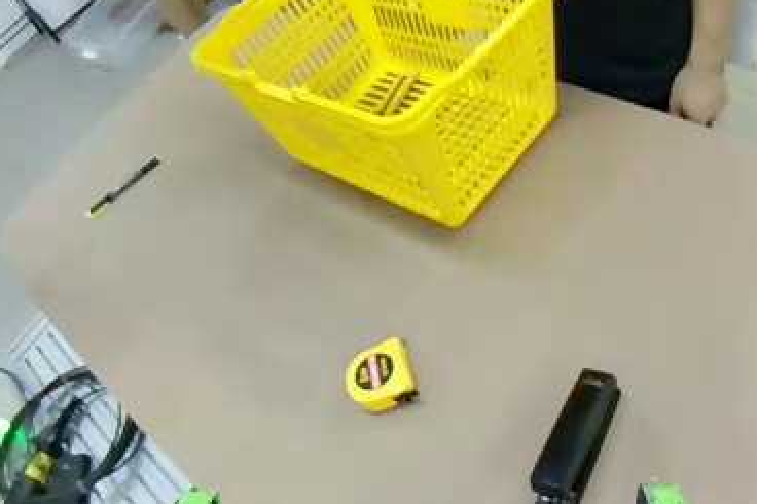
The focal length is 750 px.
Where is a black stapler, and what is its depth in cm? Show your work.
Pixel: (564, 470)
Opposite edges: (551, 435), (597, 452)
Size in the image = sqrt((597 - 551)^2 + (452 - 435)^2) = 49 px
Actual size: about 3.8 cm
Distance = focal length * actual size / size in the image = 750 * 3.8 / 49 = 58.2 cm
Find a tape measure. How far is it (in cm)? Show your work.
Pixel: (381, 381)
Opposite edges: (346, 388), (411, 366)
Size in the image = sqrt((411 - 346)^2 + (388 - 366)^2) = 69 px
Actual size: about 6.1 cm
Distance = focal length * actual size / size in the image = 750 * 6.1 / 69 = 66.3 cm
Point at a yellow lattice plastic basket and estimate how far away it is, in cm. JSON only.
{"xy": [393, 62], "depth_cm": 94.5}
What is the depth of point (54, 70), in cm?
348.2
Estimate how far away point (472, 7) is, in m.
0.79
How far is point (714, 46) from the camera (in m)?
0.92
